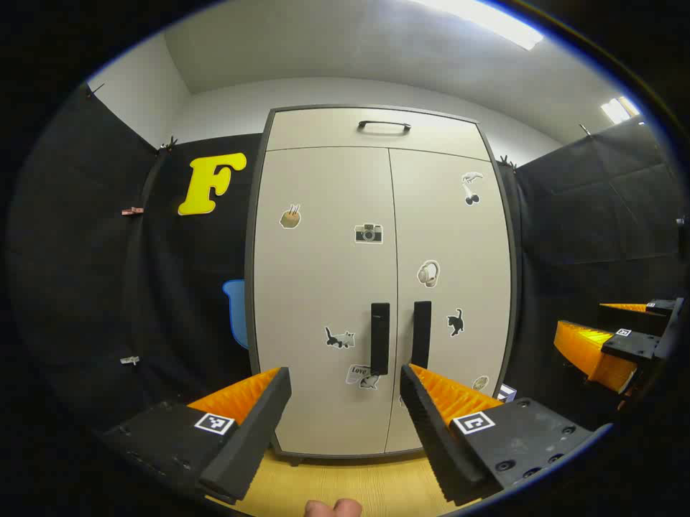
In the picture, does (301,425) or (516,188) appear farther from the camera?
(516,188)

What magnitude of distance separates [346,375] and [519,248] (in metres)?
1.037

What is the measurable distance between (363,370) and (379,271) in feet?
0.699

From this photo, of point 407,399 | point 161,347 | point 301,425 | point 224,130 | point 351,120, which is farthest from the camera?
point 224,130

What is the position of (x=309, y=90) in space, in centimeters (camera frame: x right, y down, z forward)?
(-20.5, -111.4, 99.1)

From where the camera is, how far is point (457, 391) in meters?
0.095

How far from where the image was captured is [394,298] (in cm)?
39.2

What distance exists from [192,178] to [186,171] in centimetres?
7.0

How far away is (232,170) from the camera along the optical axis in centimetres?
82.6

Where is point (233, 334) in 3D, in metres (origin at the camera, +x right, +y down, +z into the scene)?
(-0.419, 0.321, 0.747)

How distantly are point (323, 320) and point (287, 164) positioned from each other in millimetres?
349

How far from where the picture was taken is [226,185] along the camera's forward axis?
81.0cm

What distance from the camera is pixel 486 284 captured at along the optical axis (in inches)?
15.54

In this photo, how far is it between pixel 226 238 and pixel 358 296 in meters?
0.633

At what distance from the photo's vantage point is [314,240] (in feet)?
1.312

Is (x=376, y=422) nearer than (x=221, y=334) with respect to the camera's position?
Yes

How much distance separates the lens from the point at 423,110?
46.3 cm

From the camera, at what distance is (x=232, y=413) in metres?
0.077

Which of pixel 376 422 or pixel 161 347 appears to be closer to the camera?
pixel 376 422

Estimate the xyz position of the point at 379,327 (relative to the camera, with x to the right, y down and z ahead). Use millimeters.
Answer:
(55, 125, 351)

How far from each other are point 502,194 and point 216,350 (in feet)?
3.545

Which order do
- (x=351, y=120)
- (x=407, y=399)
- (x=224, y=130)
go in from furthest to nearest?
(x=224, y=130), (x=351, y=120), (x=407, y=399)

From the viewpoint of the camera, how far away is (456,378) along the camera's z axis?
37.3cm
